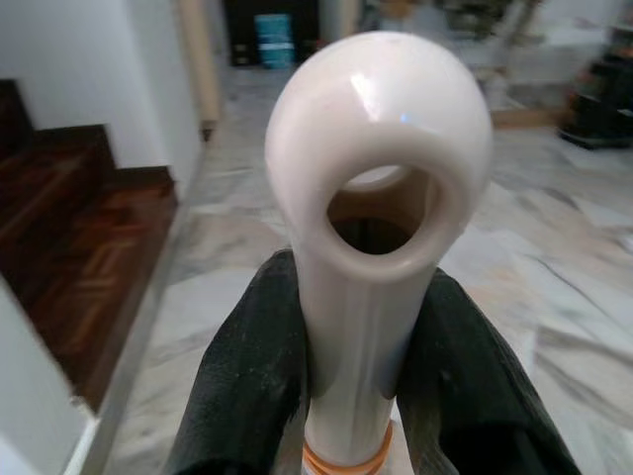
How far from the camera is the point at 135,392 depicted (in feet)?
3.143

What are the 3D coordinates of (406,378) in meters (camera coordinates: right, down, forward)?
(0.017, 0.029, 0.081)

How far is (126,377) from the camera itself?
95.3 centimetres

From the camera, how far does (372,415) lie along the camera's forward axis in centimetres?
8.9

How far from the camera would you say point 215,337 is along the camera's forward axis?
0.269ft

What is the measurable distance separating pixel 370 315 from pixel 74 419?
0.949 meters

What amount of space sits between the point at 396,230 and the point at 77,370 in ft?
3.157

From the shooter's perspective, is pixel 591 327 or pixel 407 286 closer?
pixel 407 286

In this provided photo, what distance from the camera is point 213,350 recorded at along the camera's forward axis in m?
0.067

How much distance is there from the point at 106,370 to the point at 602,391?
3.623 ft

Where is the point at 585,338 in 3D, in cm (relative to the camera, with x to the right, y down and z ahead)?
(66.5, 25.7, 101.4)

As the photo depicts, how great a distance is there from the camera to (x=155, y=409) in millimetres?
920

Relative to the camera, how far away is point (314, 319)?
6.6cm

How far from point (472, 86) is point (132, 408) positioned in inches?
41.72

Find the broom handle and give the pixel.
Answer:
(372, 248)

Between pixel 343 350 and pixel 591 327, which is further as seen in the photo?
pixel 591 327

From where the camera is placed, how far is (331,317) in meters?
0.064
